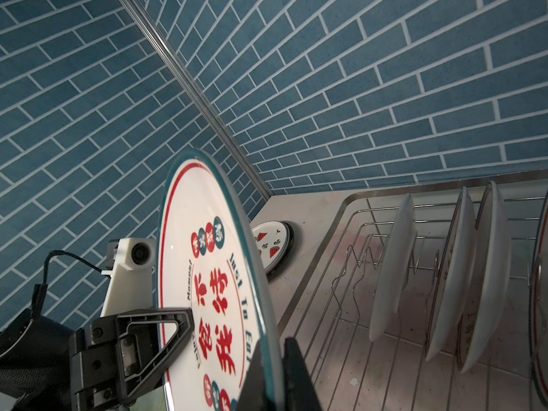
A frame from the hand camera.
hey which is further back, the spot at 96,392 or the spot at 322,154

Between the spot at 96,392 and the spot at 322,154, the one lying at greater depth is the spot at 322,154.

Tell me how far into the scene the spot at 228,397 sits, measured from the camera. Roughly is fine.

The depth of the spot at 228,397 is 5 in.

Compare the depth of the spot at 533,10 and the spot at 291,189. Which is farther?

In terms of distance to the camera, between the spot at 533,10 and the spot at 291,189 the larger belongs to the spot at 291,189.

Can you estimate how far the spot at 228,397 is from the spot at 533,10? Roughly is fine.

In the real scene, the spot at 533,10 and the spot at 228,397 are separated by 20 in, point to point.

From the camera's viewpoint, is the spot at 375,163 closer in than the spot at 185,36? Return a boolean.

True

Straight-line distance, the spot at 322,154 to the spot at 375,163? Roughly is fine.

Taking depth into account, the spot at 322,154 and the spot at 375,163 are 6 in apart.

